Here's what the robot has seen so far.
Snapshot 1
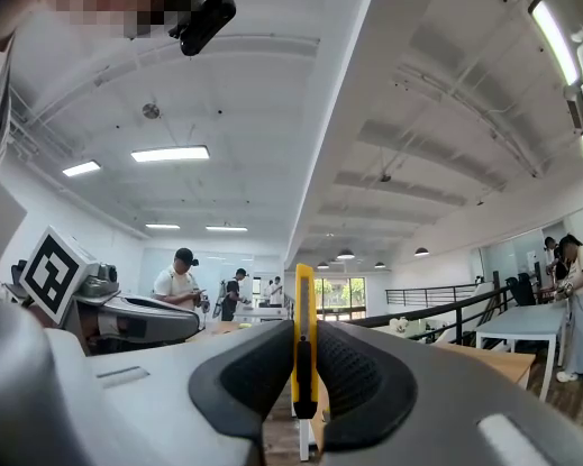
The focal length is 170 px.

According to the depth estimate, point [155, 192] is 4.2 m from the camera.
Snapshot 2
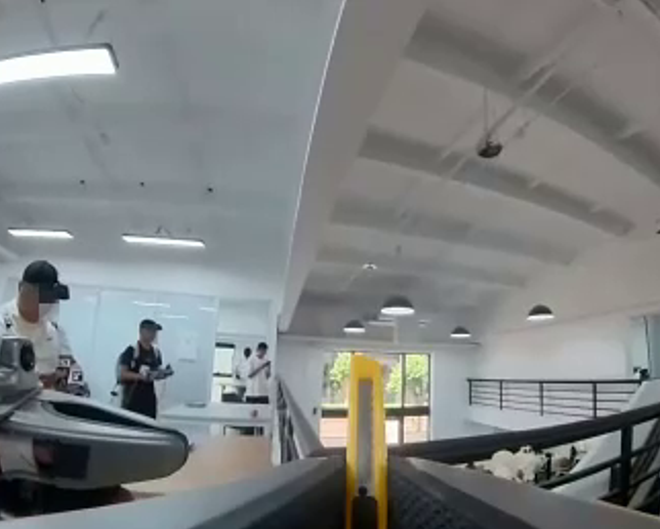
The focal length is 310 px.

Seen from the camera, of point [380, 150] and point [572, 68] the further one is point [380, 150].
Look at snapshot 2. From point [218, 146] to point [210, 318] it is 2.8 m.
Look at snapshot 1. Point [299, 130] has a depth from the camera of 2.6 m.
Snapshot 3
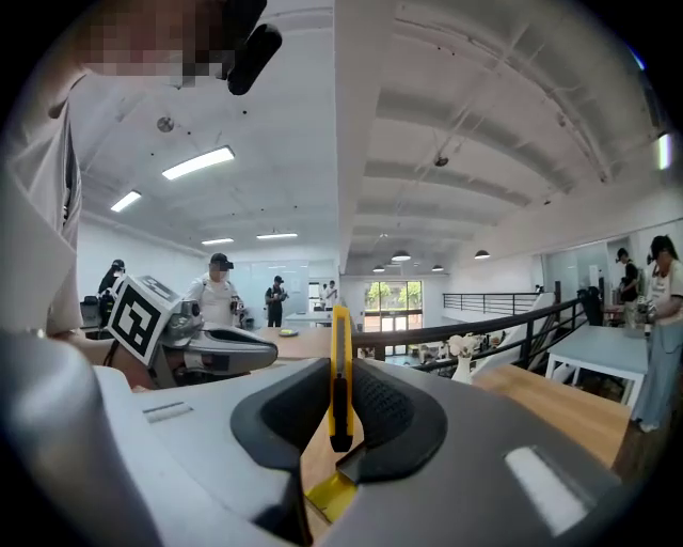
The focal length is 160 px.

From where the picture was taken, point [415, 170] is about 2.9 m away.
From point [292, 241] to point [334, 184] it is 2.7 m.
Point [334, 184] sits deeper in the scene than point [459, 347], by 2.9 m.
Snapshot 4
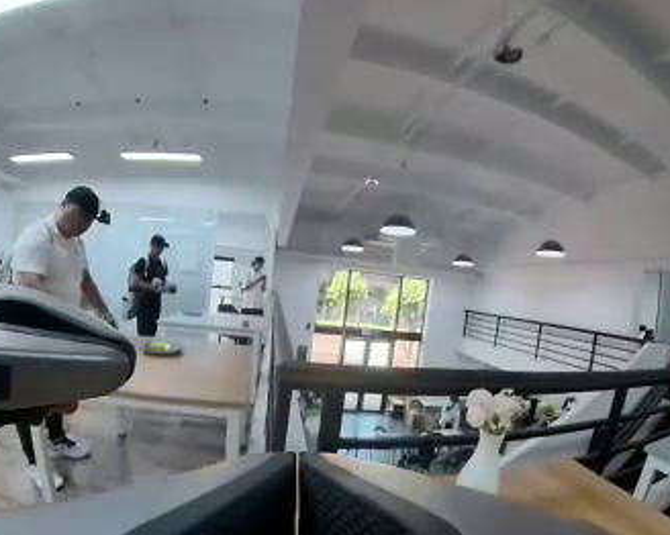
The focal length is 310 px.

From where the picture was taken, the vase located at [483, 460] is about 0.6 m away.
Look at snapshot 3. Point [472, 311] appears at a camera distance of 5.7 m.
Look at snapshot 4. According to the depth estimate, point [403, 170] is 5.7 m from the camera.
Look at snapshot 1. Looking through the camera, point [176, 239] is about 5.6 m away.
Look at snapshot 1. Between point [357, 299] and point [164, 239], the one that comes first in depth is point [164, 239].
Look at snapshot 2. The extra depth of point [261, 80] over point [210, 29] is 0.5 m.
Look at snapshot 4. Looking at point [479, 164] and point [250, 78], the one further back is point [479, 164].
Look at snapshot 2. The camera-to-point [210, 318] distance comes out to 5.1 m.
